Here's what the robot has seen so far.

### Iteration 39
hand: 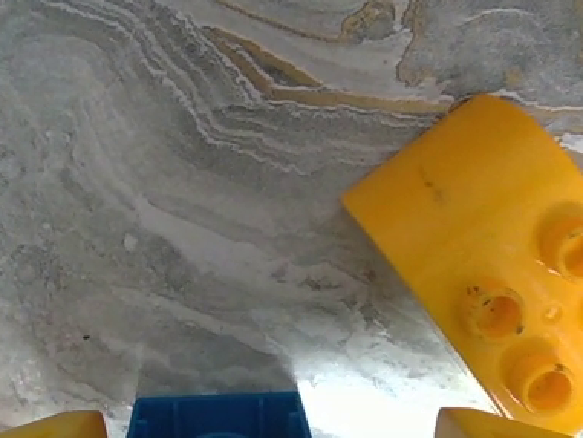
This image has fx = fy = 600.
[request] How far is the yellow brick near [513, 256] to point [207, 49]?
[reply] 6.0 cm
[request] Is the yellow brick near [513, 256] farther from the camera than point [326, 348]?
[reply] nope
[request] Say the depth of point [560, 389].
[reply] 9.9 cm

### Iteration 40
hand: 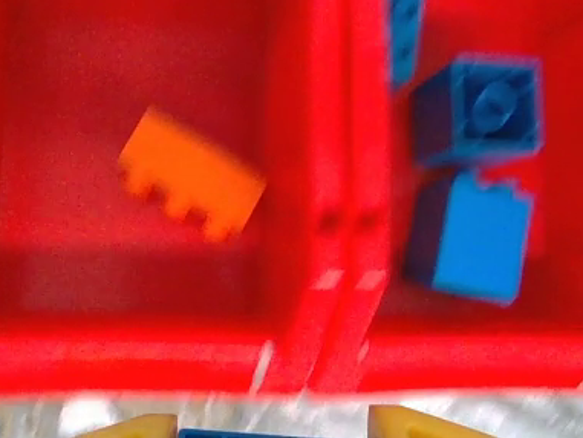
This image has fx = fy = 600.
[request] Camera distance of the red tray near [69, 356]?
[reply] 17.7 cm
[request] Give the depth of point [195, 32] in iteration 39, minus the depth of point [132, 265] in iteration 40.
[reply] -12.3 cm
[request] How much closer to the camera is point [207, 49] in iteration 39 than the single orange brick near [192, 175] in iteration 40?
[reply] 9.8 cm
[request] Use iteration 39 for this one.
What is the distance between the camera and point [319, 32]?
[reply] 10.3 cm
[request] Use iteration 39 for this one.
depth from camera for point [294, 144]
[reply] 10.6 cm
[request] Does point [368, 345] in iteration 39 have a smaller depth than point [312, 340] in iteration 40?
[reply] yep
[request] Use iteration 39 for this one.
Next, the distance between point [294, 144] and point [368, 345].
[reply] 4.1 cm
